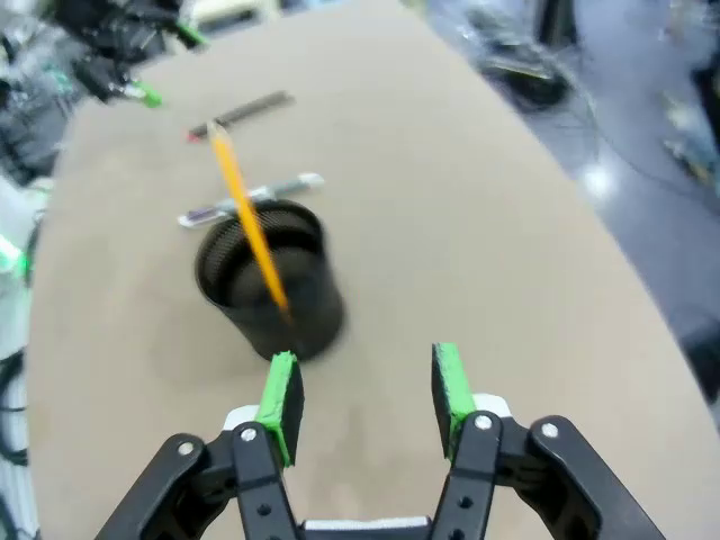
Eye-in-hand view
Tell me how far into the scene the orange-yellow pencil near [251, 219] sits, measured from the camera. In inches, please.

Looks like 9.0 inches.

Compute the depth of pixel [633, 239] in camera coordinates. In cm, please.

Roughly 131.1 centimetres from the viewpoint.

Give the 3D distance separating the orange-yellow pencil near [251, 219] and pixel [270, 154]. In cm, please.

roughly 22.0 centimetres

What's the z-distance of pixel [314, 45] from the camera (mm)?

Somewhere near 543 millimetres.

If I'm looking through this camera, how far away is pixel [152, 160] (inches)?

It's about 17.4 inches away.

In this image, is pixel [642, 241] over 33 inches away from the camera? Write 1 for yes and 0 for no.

1

